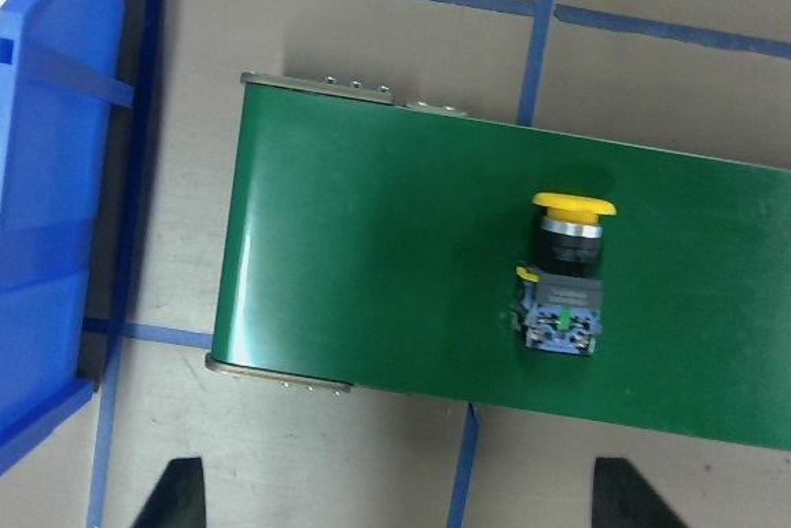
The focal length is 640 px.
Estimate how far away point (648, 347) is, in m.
0.346
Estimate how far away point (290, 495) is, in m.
0.427
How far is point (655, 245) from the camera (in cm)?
34.2
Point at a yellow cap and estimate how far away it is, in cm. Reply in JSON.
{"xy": [566, 208], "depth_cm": 32.1}
